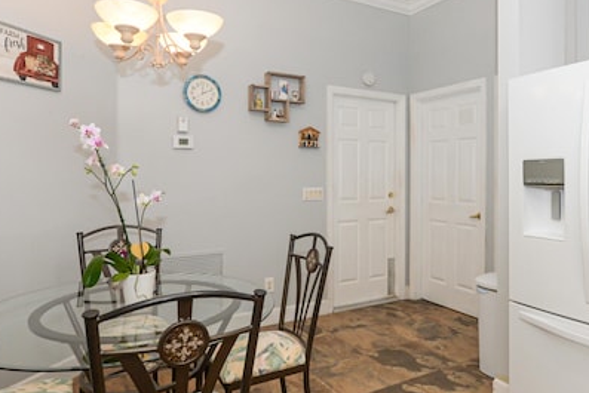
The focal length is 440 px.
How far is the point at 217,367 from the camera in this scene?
1.31 m

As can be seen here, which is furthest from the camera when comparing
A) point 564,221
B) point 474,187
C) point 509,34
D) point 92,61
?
point 474,187

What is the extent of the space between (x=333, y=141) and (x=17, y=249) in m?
2.49

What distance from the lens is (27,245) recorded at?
2753 mm

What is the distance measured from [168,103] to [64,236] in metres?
1.16

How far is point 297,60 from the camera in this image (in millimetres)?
3806

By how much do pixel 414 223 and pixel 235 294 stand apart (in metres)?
3.39

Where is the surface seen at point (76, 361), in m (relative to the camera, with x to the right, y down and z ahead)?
(-0.73, 0.55, 1.57)

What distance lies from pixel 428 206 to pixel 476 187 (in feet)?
2.12

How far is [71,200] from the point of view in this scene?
3.05m

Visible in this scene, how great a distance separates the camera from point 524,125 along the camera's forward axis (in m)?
1.99

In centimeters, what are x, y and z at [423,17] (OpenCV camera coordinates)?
(128, -178, 416)

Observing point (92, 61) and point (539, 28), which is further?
point (92, 61)

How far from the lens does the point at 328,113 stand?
3957mm

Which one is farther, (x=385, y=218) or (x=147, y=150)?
(x=385, y=218)

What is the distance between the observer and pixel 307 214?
393cm

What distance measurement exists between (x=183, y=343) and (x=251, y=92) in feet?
8.90

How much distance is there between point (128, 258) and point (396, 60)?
3.36m

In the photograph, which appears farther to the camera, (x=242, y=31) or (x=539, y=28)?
(x=242, y=31)

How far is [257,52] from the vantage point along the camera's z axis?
365 centimetres

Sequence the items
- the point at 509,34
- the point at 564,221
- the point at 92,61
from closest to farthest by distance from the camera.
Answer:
the point at 564,221
the point at 509,34
the point at 92,61

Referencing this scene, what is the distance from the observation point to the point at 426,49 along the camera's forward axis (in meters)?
4.14

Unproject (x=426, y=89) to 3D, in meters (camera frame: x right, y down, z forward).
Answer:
(1.30, -1.05, 4.14)
